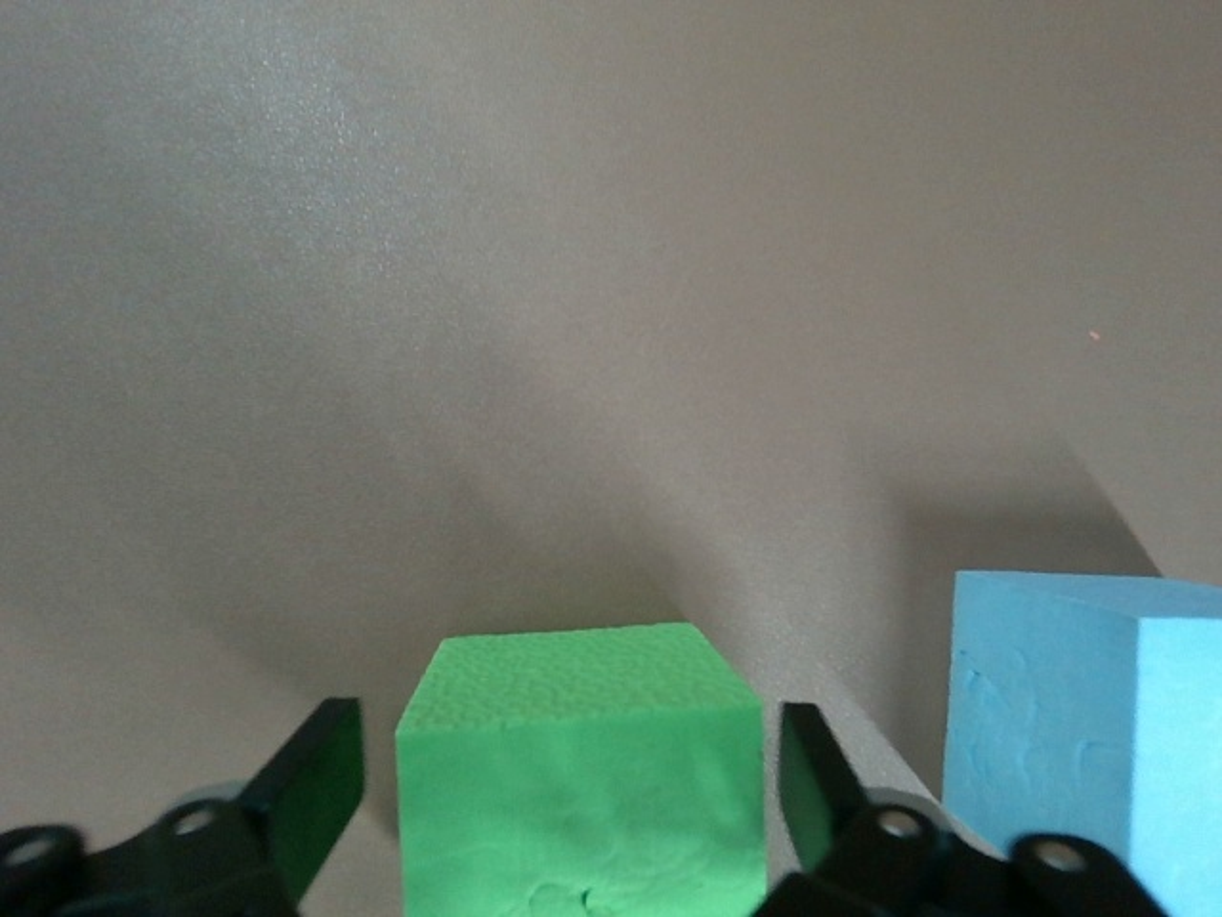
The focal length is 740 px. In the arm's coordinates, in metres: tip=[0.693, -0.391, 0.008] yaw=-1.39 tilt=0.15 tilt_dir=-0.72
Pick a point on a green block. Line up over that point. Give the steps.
Green block: at (577, 774)
Going straight down, the gripper lands at: (570, 746)
Gap right in the image ≈ -0.001 m
Gap up in the image ≈ 0.014 m, after correcting for the viewing angle (in raw pixels, the point is below the landing spot)
Image right, in the arm's axes = (cos(yaw), sin(yaw)) = (cos(-1.39), sin(-1.39)) = (0.180, -0.984)
Image up, in the arm's axes = (-sin(yaw), cos(yaw)) = (0.984, 0.180)
Move = gap right × image right + gap up × image up = -0.001 × (0.180, -0.984) + 0.014 × (0.984, 0.180) = (0.014, 0.004) m
New position = tip + move = (0.693, -0.391) + (0.014, 0.004) = (0.707, -0.387) m
Distance to move = √(0.014² + 0.004²) = 0.015 m
Lined up before the move (within 0.02 m)? 0.015 < 0.02, so yes
